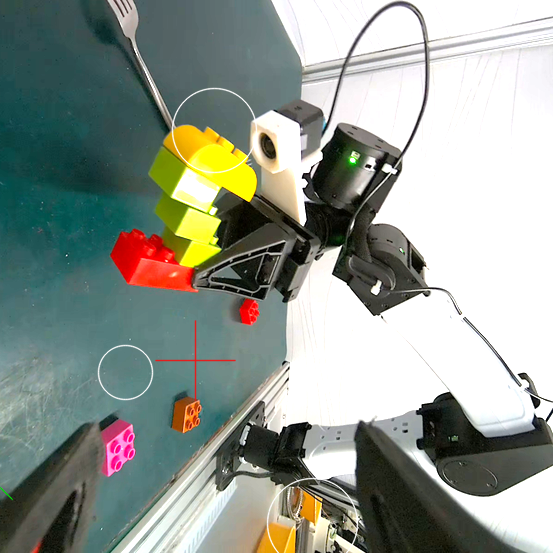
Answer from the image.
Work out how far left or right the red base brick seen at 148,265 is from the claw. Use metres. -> 0.056 to the left
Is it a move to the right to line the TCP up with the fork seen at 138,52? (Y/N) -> N
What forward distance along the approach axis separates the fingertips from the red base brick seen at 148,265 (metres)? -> 0.124
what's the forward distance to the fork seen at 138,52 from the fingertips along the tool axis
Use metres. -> 0.282
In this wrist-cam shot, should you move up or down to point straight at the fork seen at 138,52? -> up
